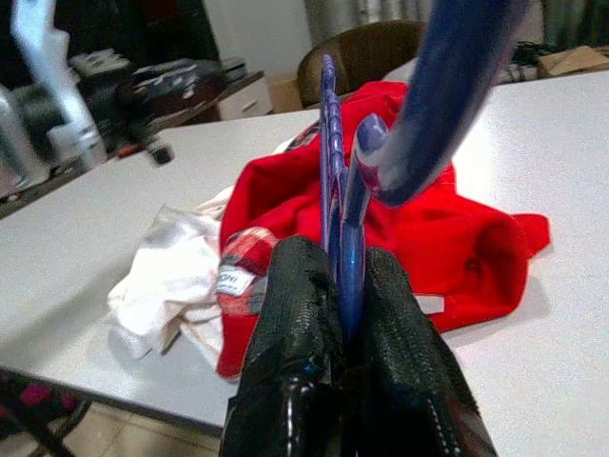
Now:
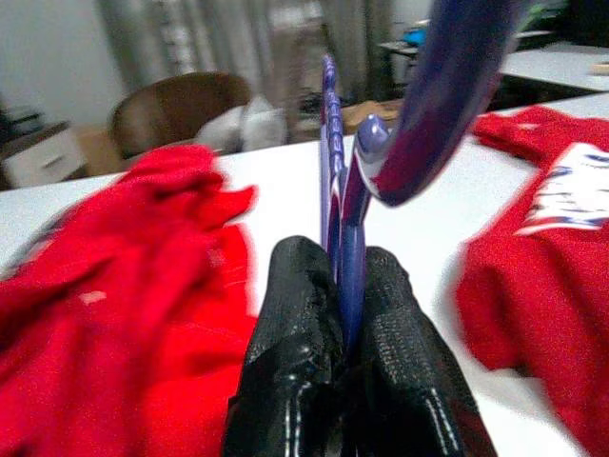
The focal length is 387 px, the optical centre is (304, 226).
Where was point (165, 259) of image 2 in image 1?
hidden
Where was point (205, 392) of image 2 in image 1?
[437, 232]
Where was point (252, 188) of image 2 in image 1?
hidden
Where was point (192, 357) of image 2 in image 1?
[420, 217]
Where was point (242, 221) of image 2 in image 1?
hidden
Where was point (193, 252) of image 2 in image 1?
hidden
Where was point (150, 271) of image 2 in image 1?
hidden
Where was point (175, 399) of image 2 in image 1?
[414, 234]
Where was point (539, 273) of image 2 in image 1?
out of view
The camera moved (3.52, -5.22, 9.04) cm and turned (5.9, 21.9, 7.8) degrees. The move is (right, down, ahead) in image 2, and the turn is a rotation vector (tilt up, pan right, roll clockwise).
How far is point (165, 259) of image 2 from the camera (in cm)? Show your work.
In image 1: hidden, so can't triangulate
Depth ≈ 27.2 cm
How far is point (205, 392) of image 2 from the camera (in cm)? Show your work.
In image 1: (437, 232)
Lens distortion: small
Without the rotation = (437, 232) rotated by (-5.9, -21.9, -7.8) degrees = (287, 264)
Parallax in y = 264 - 392 = -128 px
Pixels from centre = 264 - 226 = 38 px
Depth = (focal length × move down - pixels from centre × move ahead) / parallax = (387 × (-5.22) - 38 × 9.04) / (-128) = (-2020.14 - 343.52) / (-128) = -2363.66 / (-128) = 18.5 cm
